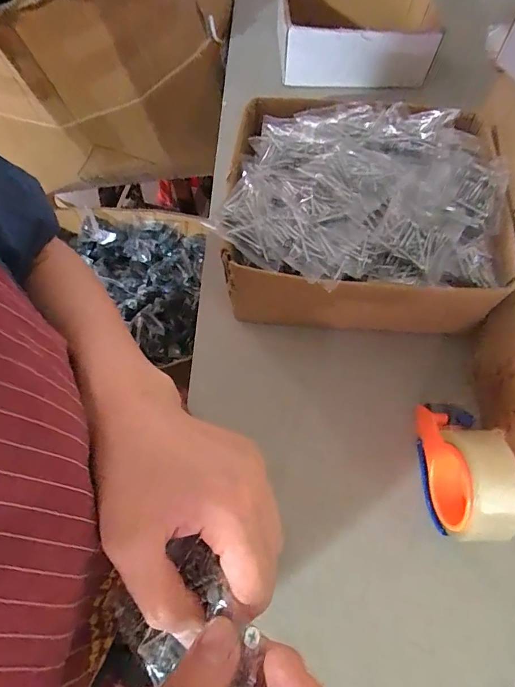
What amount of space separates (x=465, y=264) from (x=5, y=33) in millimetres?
694

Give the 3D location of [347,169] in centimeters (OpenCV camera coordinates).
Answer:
(9.7, -18.5, 44.0)

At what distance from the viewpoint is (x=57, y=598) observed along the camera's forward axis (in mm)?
170

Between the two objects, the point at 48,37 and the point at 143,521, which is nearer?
the point at 143,521

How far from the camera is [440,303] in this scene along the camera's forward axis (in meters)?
0.427

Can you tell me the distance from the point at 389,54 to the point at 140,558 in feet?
2.573

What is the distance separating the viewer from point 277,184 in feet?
1.501

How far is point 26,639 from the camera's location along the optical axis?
161 millimetres

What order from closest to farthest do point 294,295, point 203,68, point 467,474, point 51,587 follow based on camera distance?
point 51,587
point 467,474
point 294,295
point 203,68

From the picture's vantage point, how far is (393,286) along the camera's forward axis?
40.5cm

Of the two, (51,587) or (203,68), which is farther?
(203,68)

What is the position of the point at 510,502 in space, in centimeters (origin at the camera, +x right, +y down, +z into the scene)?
(22.6, 14.2, 35.2)

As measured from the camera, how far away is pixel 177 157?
0.894 meters

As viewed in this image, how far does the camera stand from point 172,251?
116.2cm

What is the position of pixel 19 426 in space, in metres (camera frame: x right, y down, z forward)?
(-0.100, 0.035, 0.176)

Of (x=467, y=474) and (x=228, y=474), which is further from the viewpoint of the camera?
(x=467, y=474)

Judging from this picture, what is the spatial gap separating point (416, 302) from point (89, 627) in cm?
38.3

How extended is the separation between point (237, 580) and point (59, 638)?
7.7 cm

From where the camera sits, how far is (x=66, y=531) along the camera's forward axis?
0.587 feet

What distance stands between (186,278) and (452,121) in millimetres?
788

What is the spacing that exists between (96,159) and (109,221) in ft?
0.973

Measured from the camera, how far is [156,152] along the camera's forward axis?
0.891 m

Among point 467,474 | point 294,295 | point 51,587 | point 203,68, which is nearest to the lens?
point 51,587
